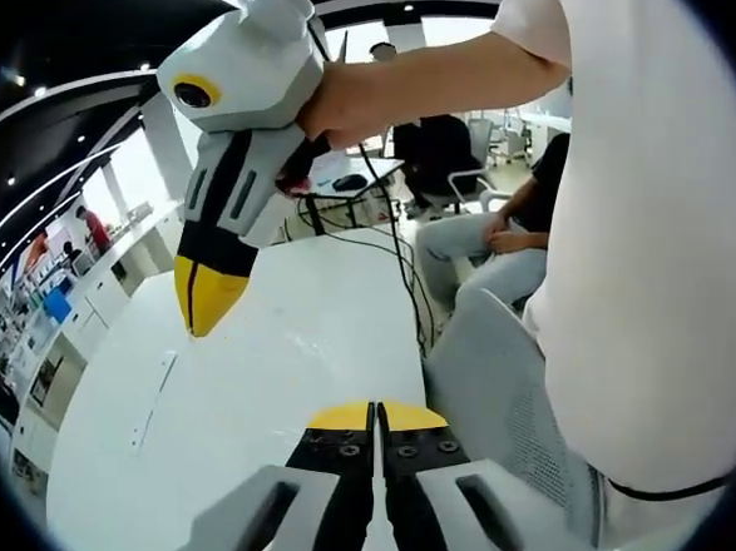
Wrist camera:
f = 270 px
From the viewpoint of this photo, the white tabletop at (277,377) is 17.1 in away.
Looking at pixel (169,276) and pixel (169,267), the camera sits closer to pixel (169,276).
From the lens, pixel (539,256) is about 29.3 in away.
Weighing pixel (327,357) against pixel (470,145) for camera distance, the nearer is pixel (327,357).
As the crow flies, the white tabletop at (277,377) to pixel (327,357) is 4.0 in.
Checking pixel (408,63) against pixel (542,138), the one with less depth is pixel (408,63).
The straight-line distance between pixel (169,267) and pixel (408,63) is 138.6 in.
